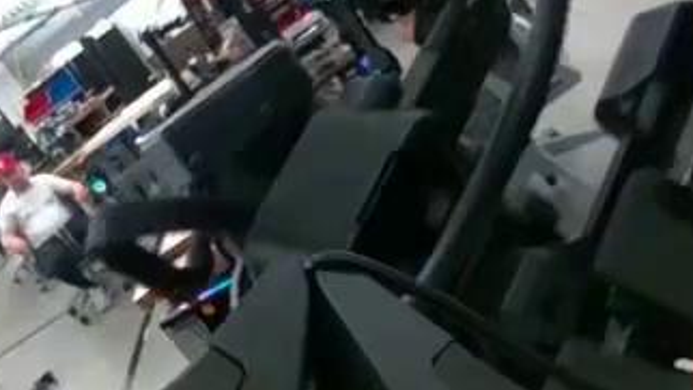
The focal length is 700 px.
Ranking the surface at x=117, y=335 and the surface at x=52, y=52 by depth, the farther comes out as the surface at x=52, y=52.
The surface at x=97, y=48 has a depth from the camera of 5.16 meters.
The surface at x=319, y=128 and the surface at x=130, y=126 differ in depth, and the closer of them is the surface at x=319, y=128.
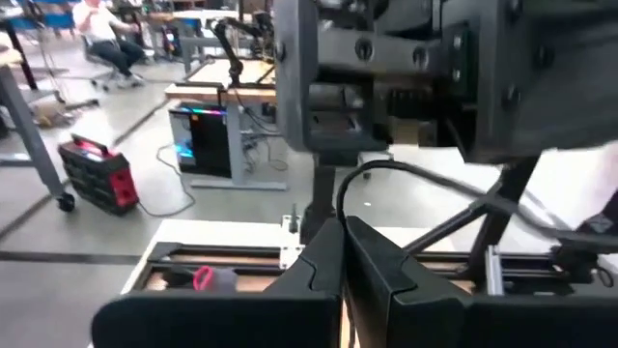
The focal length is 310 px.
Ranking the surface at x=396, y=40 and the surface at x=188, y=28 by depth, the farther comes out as the surface at x=188, y=28.
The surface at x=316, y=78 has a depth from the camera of 0.08 meters.
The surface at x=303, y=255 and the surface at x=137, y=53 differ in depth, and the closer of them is the surface at x=303, y=255.
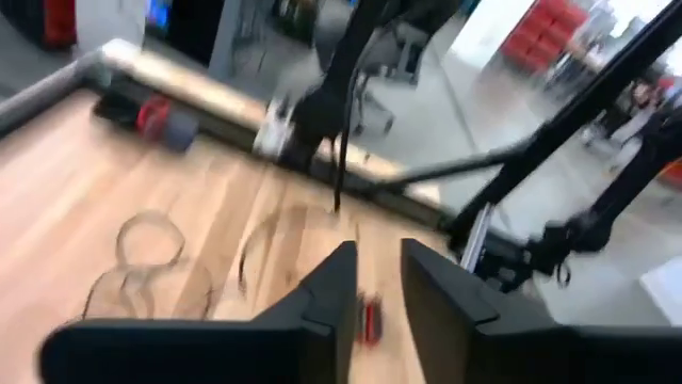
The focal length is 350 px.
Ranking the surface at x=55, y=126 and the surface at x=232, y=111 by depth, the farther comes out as the surface at x=232, y=111.
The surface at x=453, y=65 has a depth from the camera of 5.10 meters.
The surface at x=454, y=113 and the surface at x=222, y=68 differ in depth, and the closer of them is the surface at x=222, y=68.
